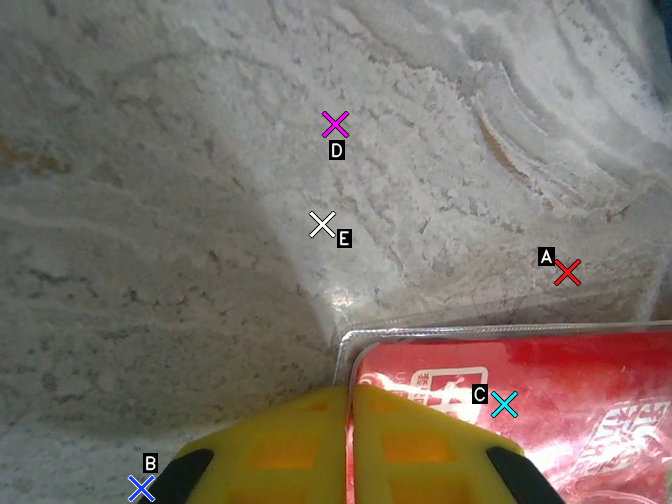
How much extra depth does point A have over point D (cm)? 5.1 cm
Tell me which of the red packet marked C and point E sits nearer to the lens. point E
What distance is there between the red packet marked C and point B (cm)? 8.9 cm
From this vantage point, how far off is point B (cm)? 7.8 cm
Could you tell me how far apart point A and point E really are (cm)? 8.6 cm
